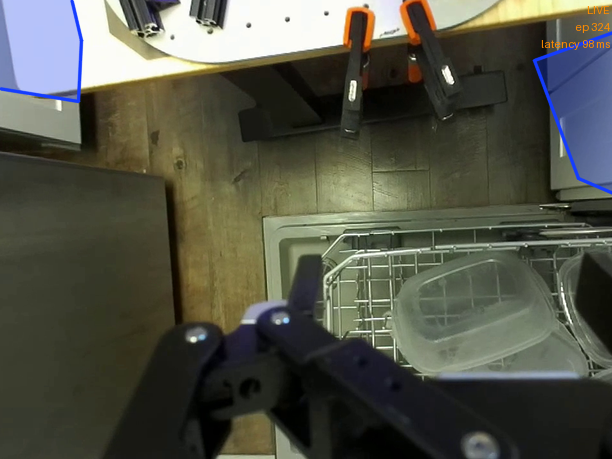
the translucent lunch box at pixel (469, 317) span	218 millimetres
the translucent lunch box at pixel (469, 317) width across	150 millimetres
